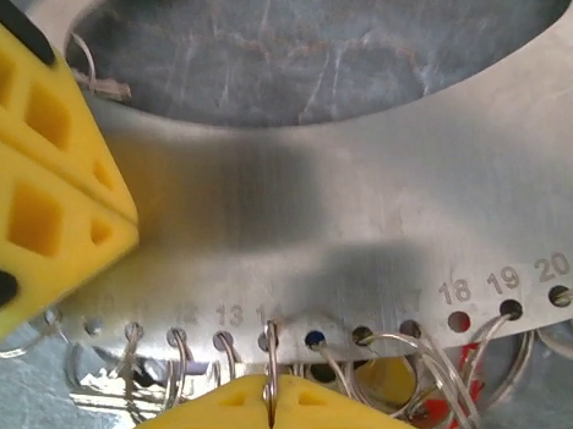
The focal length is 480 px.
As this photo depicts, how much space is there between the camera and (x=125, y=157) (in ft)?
0.377

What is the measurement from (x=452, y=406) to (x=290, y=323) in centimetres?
3.6

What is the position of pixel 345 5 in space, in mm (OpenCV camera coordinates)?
(14, -51, 117)

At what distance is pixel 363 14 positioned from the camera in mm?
116

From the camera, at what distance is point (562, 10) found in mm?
111

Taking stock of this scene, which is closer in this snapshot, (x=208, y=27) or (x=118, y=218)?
(x=118, y=218)

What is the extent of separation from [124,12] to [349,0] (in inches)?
2.29

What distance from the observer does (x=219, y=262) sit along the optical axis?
10.7 centimetres

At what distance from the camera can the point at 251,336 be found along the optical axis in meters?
0.103

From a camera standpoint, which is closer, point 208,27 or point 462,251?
point 462,251

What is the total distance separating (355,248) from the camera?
0.103 m

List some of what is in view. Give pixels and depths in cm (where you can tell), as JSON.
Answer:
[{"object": "keys", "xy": [467, 377], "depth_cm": 9.8}, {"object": "keyring", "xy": [271, 361]}]

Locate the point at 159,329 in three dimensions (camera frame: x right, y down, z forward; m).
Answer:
(-0.029, 0.026, 0.107)

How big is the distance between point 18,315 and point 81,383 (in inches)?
2.28

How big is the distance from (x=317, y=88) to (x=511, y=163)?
0.047 meters

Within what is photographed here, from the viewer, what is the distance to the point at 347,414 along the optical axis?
0.074m

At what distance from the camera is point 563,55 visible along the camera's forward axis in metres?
0.106
